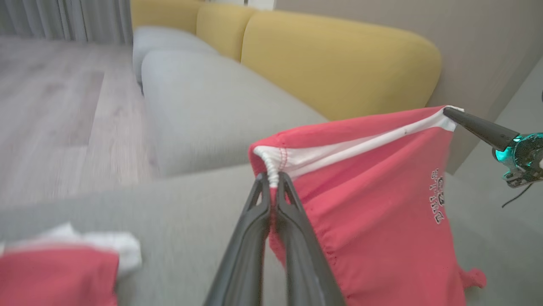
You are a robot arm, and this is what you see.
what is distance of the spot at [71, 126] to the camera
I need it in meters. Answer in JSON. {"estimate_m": 0.992}
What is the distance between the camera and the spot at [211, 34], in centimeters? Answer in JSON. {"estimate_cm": 188.8}
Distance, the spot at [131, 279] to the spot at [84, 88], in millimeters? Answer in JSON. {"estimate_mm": 1750}
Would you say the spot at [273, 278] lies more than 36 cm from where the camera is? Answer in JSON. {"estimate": false}
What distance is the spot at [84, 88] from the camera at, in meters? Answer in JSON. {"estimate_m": 1.377}
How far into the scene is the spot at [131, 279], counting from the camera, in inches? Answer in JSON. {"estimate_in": 6.9}
